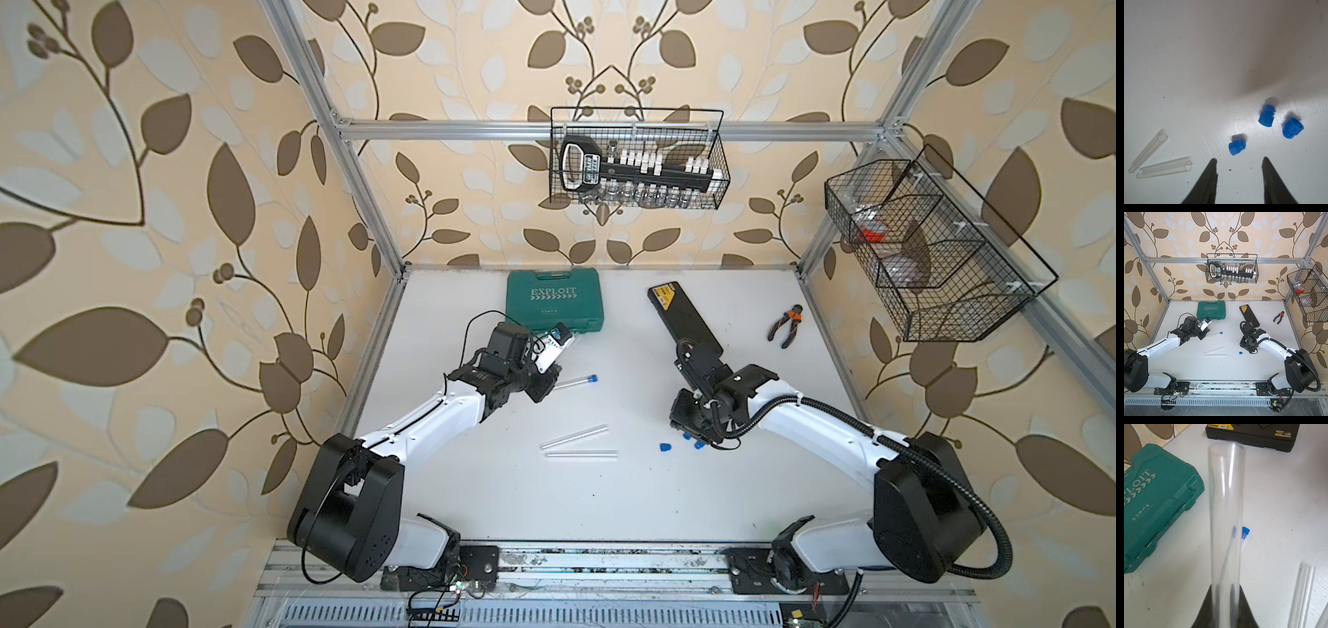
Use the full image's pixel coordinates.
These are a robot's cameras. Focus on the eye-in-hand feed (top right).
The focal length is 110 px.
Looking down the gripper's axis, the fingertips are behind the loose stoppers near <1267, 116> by 46 millimetres.
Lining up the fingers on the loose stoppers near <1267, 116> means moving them 33 millimetres to the right and 15 millimetres up.
